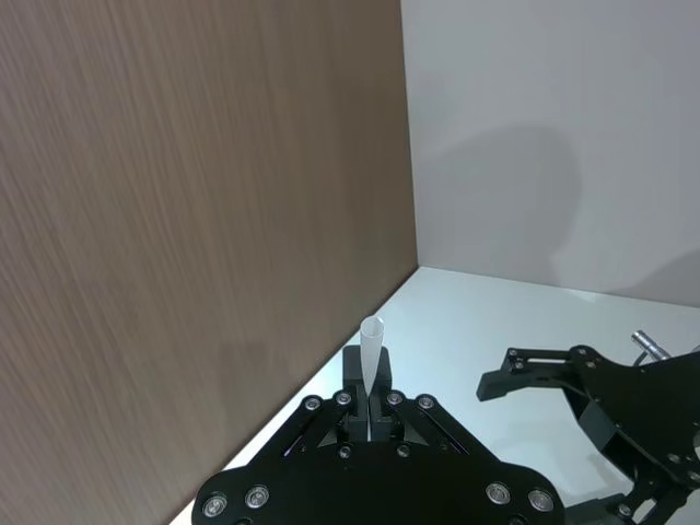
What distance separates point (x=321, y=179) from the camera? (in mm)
546

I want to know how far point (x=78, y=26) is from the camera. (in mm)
289

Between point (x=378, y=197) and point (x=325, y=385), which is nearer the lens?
point (x=325, y=385)

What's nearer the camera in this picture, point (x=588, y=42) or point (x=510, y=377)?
point (x=510, y=377)

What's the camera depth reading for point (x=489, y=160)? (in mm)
673

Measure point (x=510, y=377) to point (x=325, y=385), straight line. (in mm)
353

